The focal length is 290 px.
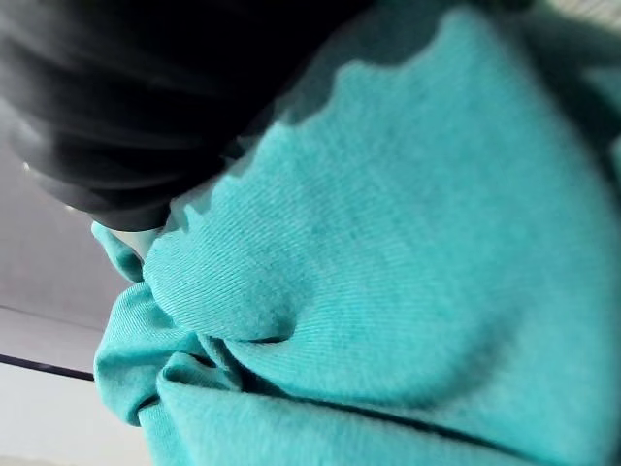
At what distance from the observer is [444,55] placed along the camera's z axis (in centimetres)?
3.6

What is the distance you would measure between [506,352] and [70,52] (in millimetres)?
70

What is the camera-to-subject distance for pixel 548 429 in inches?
1.45

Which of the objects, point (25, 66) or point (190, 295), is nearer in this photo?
point (25, 66)

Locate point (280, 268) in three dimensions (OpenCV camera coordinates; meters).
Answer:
(-0.004, 0.004, 0.052)

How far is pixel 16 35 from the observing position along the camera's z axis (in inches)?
1.40

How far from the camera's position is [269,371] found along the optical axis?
0.062m

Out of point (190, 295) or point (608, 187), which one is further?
point (190, 295)

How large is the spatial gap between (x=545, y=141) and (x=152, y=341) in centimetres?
10.2

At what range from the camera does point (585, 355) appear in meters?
0.034

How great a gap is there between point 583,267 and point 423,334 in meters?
0.020

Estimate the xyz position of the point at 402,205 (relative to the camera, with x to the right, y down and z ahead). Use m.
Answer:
(0.014, -0.005, 0.041)

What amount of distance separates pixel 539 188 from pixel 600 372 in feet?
0.074

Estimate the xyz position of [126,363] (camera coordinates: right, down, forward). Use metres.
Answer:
(-0.058, 0.039, 0.096)

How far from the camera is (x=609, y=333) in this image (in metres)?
0.033

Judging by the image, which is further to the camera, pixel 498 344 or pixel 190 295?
pixel 190 295

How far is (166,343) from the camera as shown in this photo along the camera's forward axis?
0.088 m

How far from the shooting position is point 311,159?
43 millimetres

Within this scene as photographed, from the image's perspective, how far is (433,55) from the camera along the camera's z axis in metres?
0.037

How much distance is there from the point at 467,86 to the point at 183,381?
8.6 cm
